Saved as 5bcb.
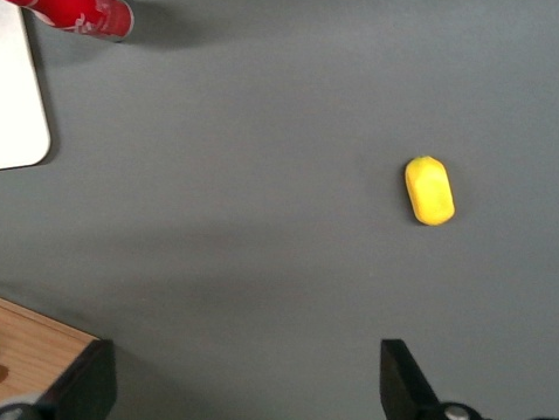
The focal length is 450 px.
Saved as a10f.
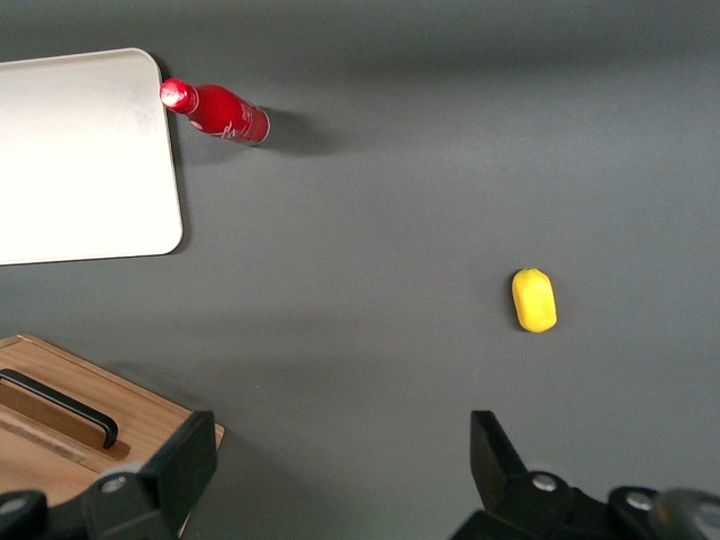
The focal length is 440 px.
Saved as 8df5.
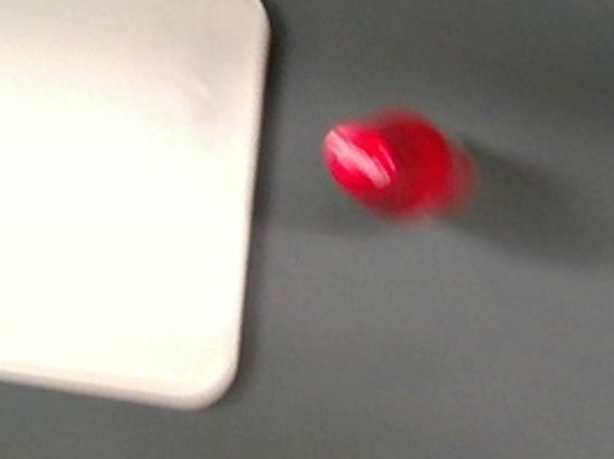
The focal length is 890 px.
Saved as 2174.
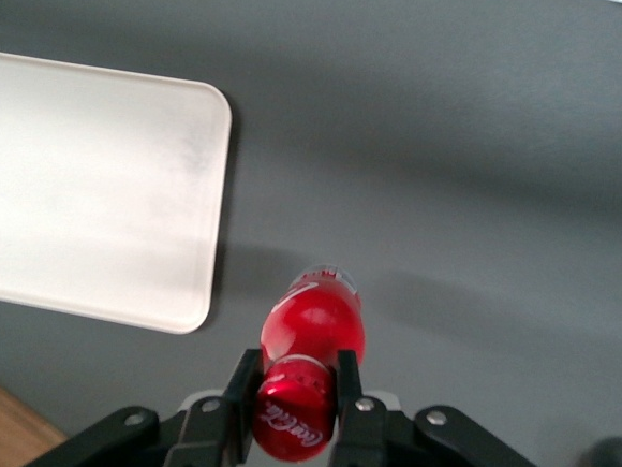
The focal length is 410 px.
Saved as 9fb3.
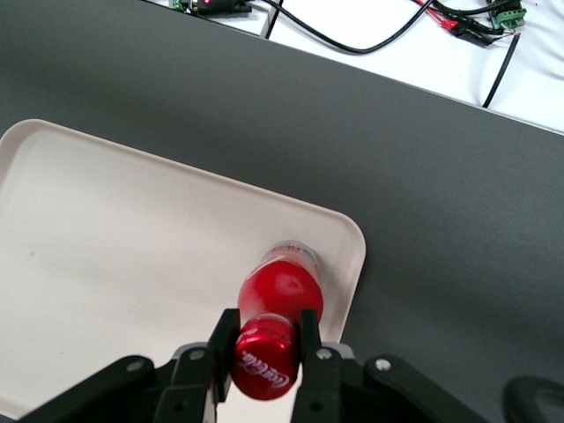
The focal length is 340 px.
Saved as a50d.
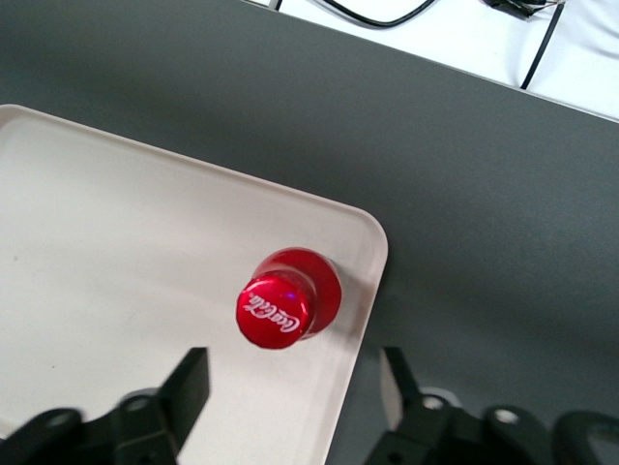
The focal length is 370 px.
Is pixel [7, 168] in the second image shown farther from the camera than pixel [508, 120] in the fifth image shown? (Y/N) Y
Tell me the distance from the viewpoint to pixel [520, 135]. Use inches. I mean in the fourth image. 16.0 in
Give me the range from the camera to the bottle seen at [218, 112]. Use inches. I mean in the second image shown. 17.2 in
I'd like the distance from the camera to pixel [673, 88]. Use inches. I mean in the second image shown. 20.3 in
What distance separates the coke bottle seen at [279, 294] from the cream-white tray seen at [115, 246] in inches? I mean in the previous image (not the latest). 9.4 in
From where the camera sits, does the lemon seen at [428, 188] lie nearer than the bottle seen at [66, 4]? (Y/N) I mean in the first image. N
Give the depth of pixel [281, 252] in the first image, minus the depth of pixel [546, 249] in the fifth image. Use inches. 10.6 in
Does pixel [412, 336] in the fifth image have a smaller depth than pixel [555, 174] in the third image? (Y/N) Y
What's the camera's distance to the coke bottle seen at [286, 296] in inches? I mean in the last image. 5.2 in
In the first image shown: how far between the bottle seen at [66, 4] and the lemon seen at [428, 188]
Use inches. 16.3 in
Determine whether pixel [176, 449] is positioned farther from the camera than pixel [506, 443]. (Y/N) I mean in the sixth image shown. Y
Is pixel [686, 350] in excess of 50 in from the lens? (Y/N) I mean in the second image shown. N
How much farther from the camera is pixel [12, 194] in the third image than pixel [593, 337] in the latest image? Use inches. 11.9 in
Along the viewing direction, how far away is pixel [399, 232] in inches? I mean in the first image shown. 22.4 in
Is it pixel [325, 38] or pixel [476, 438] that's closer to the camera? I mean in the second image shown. Pixel [476, 438]
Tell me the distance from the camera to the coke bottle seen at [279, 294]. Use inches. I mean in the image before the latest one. 6.3 in
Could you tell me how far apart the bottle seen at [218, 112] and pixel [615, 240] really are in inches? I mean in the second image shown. 19.6 in
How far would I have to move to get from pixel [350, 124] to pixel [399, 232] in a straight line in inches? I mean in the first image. 5.9 in
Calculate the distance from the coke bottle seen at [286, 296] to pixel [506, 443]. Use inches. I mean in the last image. 3.0 in
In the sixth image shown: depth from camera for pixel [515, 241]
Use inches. 12.5 in
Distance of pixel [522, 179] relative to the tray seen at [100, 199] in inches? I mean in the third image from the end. 17.7 in
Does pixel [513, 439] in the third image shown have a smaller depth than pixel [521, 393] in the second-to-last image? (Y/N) N
